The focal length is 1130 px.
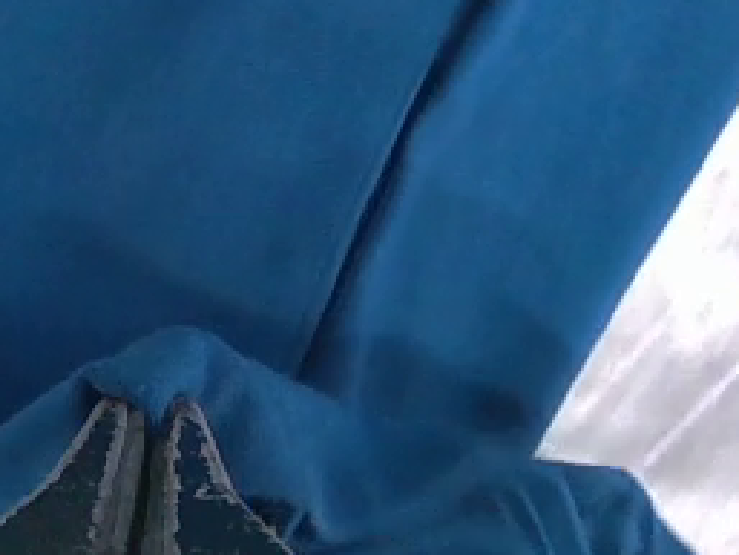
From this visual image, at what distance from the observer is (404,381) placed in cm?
28.1

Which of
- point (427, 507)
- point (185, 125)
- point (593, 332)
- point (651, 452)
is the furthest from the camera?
point (651, 452)

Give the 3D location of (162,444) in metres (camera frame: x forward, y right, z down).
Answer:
(0.121, -0.023, 0.018)

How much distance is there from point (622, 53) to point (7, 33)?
0.473 ft

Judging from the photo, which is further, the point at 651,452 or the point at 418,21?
the point at 651,452

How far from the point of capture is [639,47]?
0.897 feet

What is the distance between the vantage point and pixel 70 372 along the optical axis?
0.23 meters

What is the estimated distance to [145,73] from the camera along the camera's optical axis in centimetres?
21.6

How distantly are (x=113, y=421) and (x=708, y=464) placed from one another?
292 mm

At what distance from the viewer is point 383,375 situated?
277mm

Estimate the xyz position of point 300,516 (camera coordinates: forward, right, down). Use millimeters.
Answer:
(240, -15, 51)

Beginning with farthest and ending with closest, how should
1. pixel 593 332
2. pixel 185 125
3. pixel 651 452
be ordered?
pixel 651 452 → pixel 593 332 → pixel 185 125

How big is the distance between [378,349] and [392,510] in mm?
40

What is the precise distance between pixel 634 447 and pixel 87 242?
0.20 metres

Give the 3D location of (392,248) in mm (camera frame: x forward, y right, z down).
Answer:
(263, 5, -7)

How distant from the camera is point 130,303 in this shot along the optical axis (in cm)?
23.5

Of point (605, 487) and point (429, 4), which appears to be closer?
point (429, 4)

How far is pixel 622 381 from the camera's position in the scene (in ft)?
1.12

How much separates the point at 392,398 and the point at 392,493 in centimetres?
3.1

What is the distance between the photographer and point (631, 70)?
27.5cm

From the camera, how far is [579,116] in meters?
0.28

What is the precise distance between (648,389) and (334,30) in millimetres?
168

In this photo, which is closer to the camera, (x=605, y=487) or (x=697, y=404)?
(x=605, y=487)
